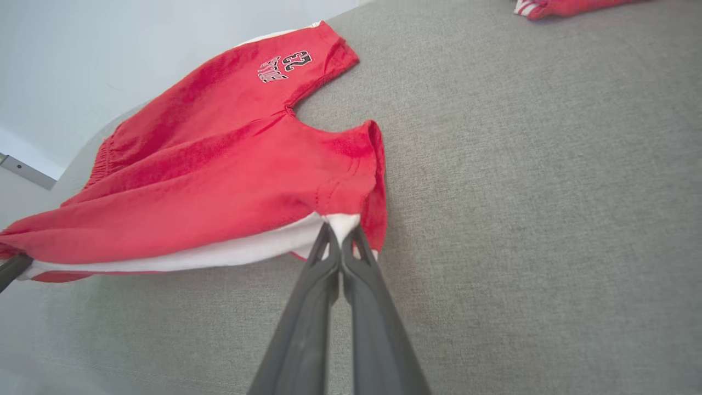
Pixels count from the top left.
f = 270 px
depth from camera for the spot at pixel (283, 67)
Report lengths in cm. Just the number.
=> 30
